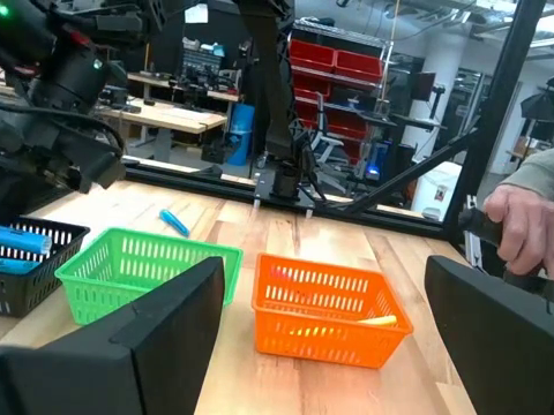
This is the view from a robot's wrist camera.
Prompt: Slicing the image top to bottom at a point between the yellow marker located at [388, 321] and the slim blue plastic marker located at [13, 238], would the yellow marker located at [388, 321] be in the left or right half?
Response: right

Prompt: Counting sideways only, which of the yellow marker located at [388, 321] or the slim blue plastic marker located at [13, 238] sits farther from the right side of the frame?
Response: the slim blue plastic marker

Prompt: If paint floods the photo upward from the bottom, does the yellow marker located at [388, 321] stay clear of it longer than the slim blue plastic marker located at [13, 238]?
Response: no

